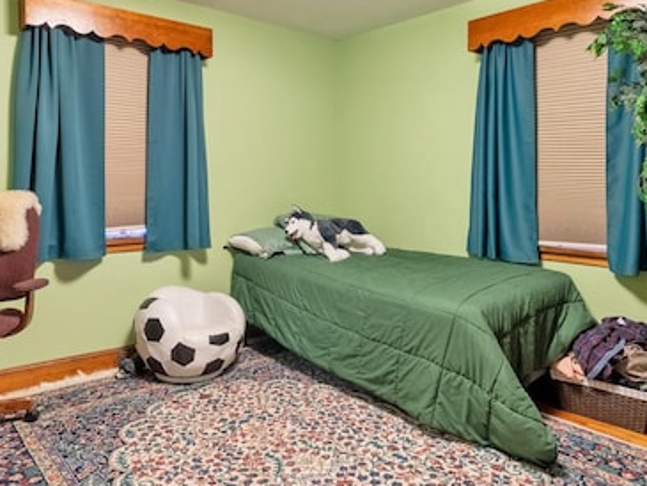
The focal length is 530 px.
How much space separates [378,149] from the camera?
4241mm

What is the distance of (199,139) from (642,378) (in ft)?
9.62

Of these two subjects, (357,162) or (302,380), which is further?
(357,162)

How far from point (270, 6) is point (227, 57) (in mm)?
488

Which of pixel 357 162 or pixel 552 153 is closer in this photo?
pixel 552 153

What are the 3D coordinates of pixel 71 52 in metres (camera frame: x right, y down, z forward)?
(-1.49, -1.13, 3.03)

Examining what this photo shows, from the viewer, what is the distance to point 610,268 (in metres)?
2.94

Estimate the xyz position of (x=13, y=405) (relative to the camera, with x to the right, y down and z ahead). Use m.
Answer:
(-1.50, 0.78, 2.58)

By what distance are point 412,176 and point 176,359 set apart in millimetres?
2155

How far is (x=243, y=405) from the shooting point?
9.29 ft

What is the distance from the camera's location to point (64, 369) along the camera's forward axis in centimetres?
321

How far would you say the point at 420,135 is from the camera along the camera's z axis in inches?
154

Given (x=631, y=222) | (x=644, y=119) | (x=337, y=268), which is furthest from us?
(x=337, y=268)

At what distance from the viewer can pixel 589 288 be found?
10.2ft

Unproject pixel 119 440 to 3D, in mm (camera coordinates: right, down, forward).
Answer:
(-936, 900, 2463)

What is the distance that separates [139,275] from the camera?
11.5ft

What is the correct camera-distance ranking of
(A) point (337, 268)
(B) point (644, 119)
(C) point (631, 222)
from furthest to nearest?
(A) point (337, 268), (C) point (631, 222), (B) point (644, 119)

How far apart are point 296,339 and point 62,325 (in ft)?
4.65

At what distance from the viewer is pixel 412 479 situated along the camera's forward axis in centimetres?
216

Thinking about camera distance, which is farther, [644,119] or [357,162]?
[357,162]

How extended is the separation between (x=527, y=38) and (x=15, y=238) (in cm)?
312

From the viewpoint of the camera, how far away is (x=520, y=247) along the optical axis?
11.0ft

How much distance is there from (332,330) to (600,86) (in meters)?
2.04
